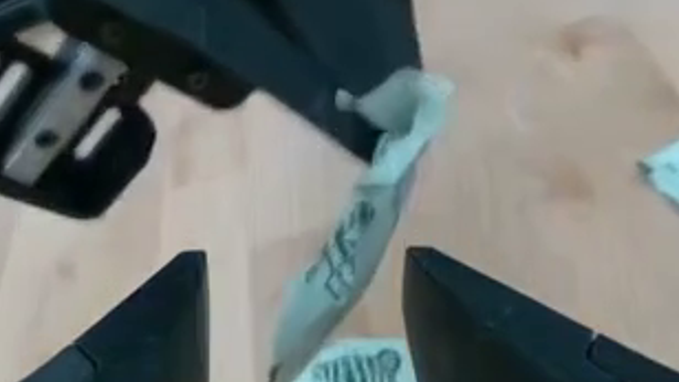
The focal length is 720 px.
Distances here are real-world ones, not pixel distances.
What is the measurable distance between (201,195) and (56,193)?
16.5cm

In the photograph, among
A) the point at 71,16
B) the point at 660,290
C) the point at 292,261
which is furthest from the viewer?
the point at 292,261

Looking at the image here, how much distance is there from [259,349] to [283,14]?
0.193 metres

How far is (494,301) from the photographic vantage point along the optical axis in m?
0.089

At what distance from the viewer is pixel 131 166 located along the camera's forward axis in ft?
0.623

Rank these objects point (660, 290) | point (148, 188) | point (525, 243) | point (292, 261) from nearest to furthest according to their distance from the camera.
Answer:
point (660, 290) < point (525, 243) < point (292, 261) < point (148, 188)

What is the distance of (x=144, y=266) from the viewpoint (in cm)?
32.7

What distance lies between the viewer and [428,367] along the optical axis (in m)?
0.100

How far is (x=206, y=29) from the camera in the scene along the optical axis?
0.387 feet

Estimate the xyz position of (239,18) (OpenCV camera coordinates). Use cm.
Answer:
(-1.7, -2.8, 11.4)

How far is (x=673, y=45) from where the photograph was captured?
32.1cm

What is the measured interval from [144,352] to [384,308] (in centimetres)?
21.0

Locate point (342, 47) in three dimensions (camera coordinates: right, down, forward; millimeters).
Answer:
(0, -21, 102)

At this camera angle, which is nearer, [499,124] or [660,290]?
[660,290]

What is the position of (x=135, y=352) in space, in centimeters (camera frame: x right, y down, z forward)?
(-2.1, 1.6, 7.1)

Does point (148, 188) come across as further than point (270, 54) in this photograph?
Yes

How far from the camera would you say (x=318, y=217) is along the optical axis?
0.315 meters

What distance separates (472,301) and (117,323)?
1.63 inches

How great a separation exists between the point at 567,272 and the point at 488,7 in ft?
0.536

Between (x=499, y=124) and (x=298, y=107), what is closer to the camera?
(x=298, y=107)

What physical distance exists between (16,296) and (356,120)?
0.293 meters

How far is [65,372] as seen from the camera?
2.61 inches

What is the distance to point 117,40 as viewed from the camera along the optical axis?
0.477 feet
